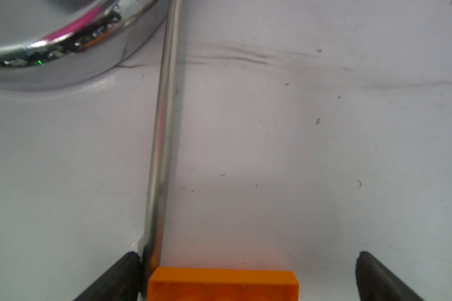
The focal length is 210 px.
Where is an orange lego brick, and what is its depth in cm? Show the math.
Location: (193, 298)
Opposite edges: (147, 298), (298, 298)
Size in pixels = 298 − 147 = 151 px
Physical size ≈ 6.2 cm
Depth = focal length × physical size / size in pixels = 210 × 6.2 / 151 = 8.6 cm
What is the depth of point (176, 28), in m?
0.102
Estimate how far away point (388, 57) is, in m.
0.110
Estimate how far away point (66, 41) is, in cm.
8.2
